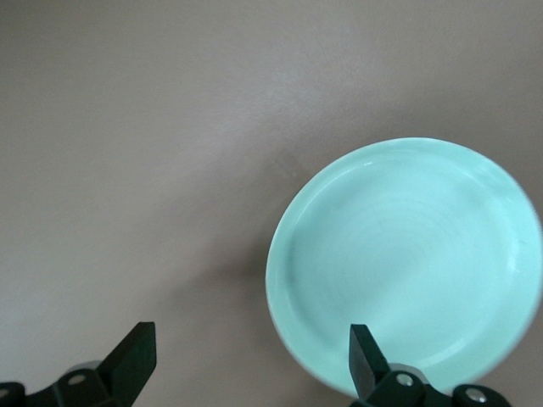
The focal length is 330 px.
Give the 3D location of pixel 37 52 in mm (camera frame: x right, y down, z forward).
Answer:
(-148, -97, 204)

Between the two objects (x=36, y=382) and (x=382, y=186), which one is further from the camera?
(x=36, y=382)

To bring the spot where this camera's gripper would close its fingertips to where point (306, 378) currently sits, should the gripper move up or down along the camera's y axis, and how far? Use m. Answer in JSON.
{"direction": "down", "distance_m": 0.067}

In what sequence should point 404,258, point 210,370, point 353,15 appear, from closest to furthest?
point 353,15, point 404,258, point 210,370

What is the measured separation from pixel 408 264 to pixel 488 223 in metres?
0.059

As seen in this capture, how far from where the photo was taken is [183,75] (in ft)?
0.676

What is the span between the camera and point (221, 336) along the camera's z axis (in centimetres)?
23.9

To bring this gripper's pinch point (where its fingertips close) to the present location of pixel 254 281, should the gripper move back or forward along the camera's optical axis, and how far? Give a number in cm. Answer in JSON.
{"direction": "forward", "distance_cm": 6.8}

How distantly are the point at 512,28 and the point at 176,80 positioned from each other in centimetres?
21.0

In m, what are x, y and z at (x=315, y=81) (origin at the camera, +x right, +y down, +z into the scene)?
(0.026, -0.079, 0.207)

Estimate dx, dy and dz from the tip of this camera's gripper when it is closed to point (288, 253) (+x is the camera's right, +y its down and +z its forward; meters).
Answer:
(0.020, -0.031, 0.055)

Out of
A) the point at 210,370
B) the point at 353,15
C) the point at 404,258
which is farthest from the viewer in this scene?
the point at 210,370

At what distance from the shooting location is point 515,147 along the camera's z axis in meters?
0.213

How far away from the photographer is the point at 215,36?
0.202 m

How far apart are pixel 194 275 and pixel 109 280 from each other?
0.202 feet

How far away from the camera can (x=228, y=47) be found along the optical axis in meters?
0.203

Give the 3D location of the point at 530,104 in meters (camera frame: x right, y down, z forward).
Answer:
(0.164, -0.066, 0.209)

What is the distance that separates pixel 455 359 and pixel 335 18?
243 mm

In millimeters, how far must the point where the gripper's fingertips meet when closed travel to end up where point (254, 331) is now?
80

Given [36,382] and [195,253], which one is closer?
[195,253]

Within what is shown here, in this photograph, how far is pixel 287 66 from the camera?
0.205m

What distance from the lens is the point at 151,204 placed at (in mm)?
222

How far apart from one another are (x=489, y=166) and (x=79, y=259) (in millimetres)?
279

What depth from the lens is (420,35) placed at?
0.201 meters

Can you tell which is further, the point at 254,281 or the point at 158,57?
the point at 254,281

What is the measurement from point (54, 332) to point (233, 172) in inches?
7.03

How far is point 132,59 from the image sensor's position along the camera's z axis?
0.671ft
